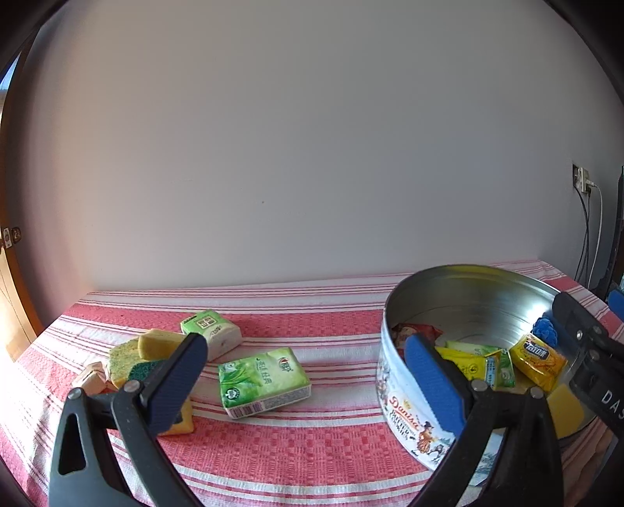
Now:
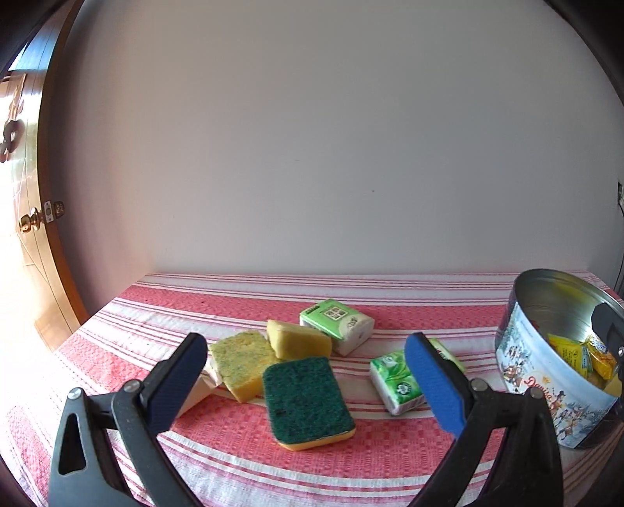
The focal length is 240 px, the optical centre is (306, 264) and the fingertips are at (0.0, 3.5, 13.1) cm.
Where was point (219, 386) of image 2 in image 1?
[108, 380]
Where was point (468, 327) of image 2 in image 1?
[353, 334]
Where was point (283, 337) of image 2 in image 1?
[142, 341]
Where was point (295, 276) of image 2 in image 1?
[200, 289]
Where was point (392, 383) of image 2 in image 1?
[223, 388]
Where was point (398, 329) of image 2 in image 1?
[271, 337]
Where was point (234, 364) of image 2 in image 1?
[120, 364]
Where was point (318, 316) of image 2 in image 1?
[192, 325]
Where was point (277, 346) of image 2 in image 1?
[139, 348]
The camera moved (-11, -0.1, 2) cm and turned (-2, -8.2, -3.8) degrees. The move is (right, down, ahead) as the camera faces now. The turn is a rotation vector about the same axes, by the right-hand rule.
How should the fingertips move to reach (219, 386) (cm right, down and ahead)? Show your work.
Same point in image 1: (108, 380)
Lens distortion: too large to triangulate
Depth by eye ≈ 18.6 cm
Right of the camera ≈ -7.9 cm
Down from the camera ≈ 11.0 cm
From the fingertips = (right, down, depth) − fingertips = (-7.9, 11.0, 18.6) − (0.0, 3.5, 13.1) = (-7.9, 7.5, 5.5) cm
Between the fingers? no
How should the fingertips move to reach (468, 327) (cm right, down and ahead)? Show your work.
Same point in image 1: (353, 334)
Lens distortion: too large to triangulate
Depth by eye ≈ 23.2 cm
Right of the camera ≈ 19.4 cm
Down from the camera ≈ 7.5 cm
From the fingertips = (right, down, depth) − fingertips = (19.4, 7.5, 23.2) − (0.0, 3.5, 13.1) = (19.4, 4.0, 10.1) cm
Between the fingers? no
